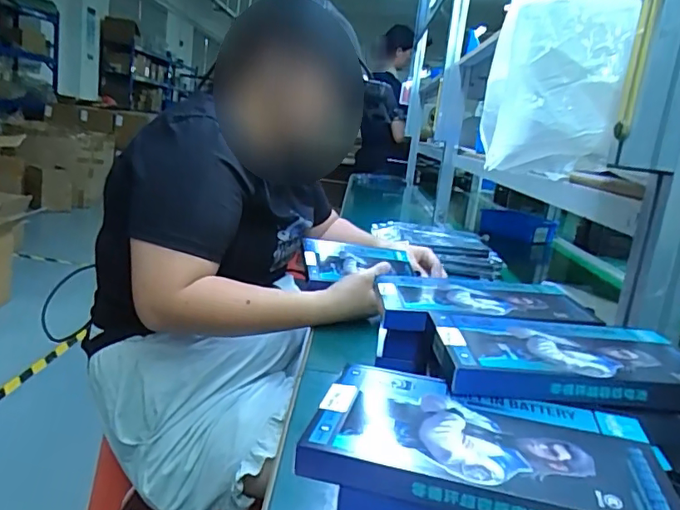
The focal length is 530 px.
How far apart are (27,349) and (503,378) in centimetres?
213.6

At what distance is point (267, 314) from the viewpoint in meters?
0.68

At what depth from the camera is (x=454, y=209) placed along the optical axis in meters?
2.53

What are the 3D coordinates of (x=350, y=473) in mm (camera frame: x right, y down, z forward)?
(5, 100, 246)

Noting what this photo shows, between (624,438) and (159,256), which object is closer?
(624,438)

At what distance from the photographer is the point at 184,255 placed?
65.7 cm

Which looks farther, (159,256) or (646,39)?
(159,256)

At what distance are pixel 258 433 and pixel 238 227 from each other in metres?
0.27

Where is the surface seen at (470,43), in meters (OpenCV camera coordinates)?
(0.380, -0.613, 1.543)

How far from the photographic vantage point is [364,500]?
0.811 ft

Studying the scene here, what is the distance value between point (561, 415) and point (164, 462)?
1.954 feet

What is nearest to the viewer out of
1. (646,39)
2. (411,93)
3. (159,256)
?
(646,39)

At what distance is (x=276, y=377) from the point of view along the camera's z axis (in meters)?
0.82

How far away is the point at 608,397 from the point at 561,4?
35.4 centimetres

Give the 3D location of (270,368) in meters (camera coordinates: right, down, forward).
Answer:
(-0.105, 0.172, 0.808)

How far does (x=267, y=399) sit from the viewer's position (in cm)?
76.4

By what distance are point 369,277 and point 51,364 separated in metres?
1.78

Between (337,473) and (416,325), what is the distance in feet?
0.54

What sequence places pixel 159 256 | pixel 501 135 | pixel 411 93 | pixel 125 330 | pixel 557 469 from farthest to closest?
pixel 411 93
pixel 125 330
pixel 159 256
pixel 501 135
pixel 557 469

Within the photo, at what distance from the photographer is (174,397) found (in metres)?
0.73

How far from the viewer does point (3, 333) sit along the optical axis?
205.3cm

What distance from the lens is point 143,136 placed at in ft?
2.30

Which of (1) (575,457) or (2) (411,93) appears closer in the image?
(1) (575,457)
